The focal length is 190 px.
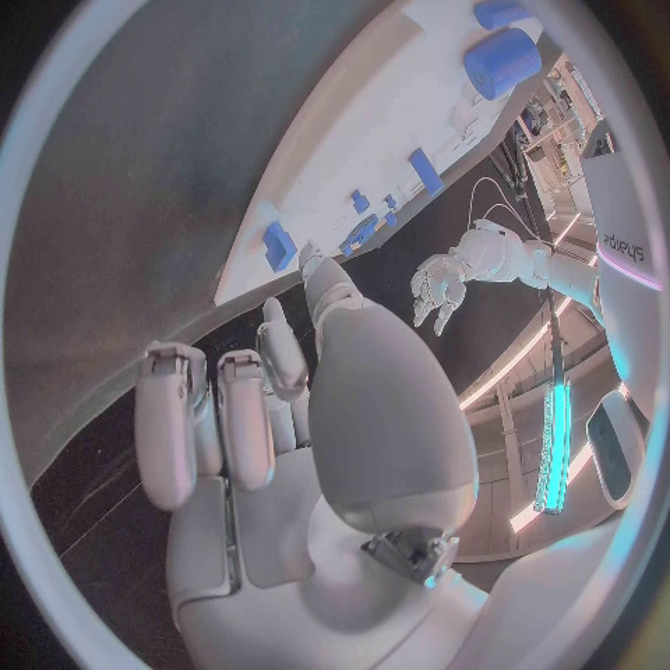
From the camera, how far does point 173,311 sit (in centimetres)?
12.5

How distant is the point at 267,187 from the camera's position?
90 mm

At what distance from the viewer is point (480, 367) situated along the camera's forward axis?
1.154 m

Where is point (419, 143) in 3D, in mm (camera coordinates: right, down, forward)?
(78, -131, 118)

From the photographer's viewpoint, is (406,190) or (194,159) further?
(406,190)

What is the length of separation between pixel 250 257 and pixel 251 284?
54 mm

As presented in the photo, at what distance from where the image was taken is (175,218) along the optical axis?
2.57 inches

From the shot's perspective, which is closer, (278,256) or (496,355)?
(278,256)

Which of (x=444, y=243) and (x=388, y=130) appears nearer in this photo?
(x=388, y=130)

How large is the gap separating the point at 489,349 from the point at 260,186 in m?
1.595

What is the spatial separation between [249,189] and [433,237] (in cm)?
87.0

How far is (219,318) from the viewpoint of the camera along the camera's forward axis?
22.0cm

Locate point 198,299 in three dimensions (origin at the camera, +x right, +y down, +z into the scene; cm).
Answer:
(-11.5, -2.5, 14.3)

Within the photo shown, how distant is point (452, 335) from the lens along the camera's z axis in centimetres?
113.2

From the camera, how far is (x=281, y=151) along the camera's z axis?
0.251 feet

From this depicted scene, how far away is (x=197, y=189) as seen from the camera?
64mm

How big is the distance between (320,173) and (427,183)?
113 millimetres

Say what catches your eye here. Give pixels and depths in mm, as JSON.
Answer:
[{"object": "edge peg", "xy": [279, 247], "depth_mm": 126}]
